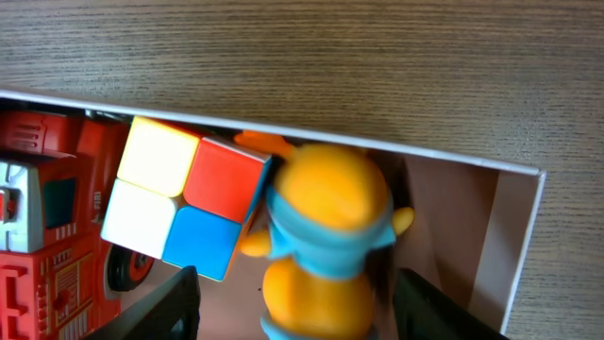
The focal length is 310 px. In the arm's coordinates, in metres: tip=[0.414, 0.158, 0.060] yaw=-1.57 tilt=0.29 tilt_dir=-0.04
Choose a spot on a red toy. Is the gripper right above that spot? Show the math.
Red toy: at (63, 268)
Going straight down, the gripper lands at: (298, 253)
Gap right in the image ≈ -0.089 m
Gap up in the image ≈ -0.006 m
Image right, in the arm's axes = (cos(yaw), sin(yaw)) = (cos(-1.57), sin(-1.57)) = (0.001, -1.000)
Image up, in the arm's axes = (-sin(yaw), cos(yaw)) = (1.000, 0.001)
Move = gap right * image right + gap up * image up = -0.089 * (0.001, -1.000) + (-0.006) * (1.000, 0.001) = (-0.006, 0.089) m
Target = tip + move = (0.414, 0.158) + (-0.006, 0.089) = (0.408, 0.247) m
Length of the move = sqrt((-0.006)^2 + 0.089^2) = 0.089 m
Lined up (within 0.02 m)? 0.089 >= 0.02, so no
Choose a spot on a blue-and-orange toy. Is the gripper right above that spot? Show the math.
Blue-and-orange toy: at (336, 221)
Going straight down, the gripper lands at: (298, 253)
Gap right in the image ≈ 0.013 m
Gap up in the image ≈ 0.014 m
Image right, in the arm's axes = (cos(yaw), sin(yaw)) = (cos(-1.57), sin(-1.57)) = (0.001, -1.000)
Image up, in the arm's axes = (-sin(yaw), cos(yaw)) = (1.000, 0.001)
Move = gap right * image right + gap up * image up = 0.013 * (0.001, -1.000) + 0.014 * (1.000, 0.001) = (0.014, -0.013) m
Target = tip + move = (0.414, 0.158) + (0.014, -0.013) = (0.428, 0.145) m
Length of the move = sqrt(0.014^2 + (-0.013)^2) = 0.019 m
Lined up (within 0.02 m)? 0.019 < 0.02, so yes
